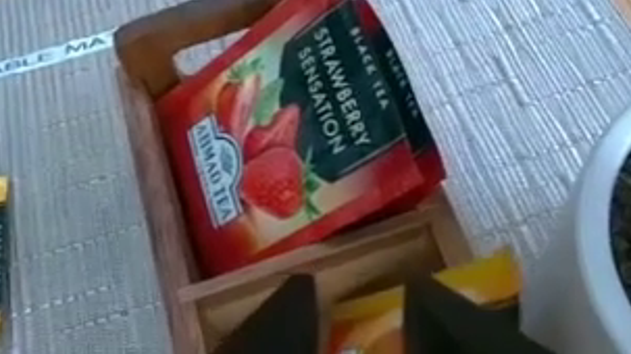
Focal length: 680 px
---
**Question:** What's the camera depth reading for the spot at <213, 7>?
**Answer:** 19.8 cm

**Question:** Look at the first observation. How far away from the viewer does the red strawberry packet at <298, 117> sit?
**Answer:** 17.7 cm

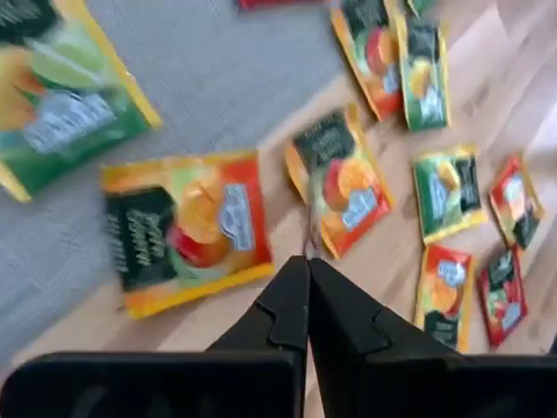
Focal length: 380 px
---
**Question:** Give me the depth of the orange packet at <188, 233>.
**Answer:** 17.3 cm

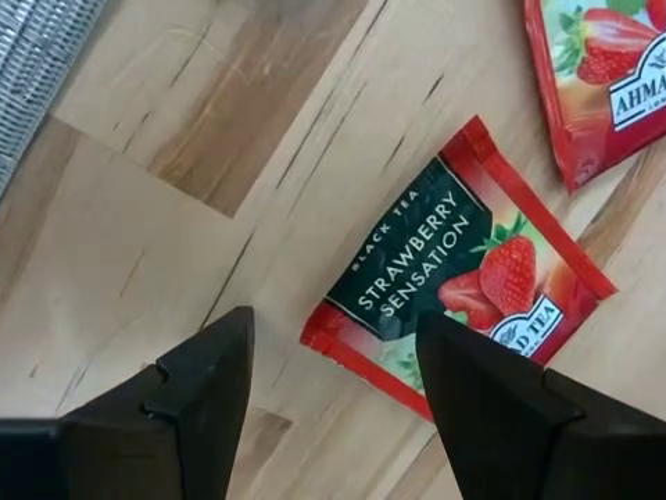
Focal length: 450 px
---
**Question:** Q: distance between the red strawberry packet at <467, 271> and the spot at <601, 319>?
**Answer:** 5.8 cm

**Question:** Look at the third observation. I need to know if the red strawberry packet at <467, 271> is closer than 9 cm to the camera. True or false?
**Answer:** False

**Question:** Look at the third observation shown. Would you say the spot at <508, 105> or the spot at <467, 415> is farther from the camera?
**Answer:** The spot at <508, 105>

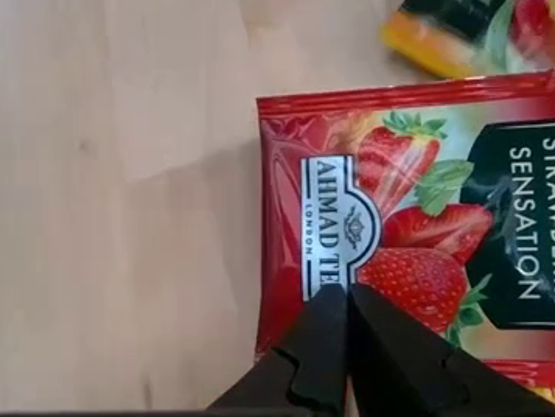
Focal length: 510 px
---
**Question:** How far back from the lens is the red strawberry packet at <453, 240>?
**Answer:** 9.5 cm

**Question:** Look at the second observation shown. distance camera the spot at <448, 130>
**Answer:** 28.9 cm

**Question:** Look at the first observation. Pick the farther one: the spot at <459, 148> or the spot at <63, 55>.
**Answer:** The spot at <63, 55>

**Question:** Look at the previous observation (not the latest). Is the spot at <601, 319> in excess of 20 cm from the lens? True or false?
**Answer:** False

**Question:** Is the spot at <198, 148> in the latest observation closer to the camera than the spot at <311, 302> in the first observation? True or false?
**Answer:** False

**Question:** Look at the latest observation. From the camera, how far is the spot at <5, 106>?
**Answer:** 14.1 cm

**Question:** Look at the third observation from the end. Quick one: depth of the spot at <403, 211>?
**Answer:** 26.0 cm

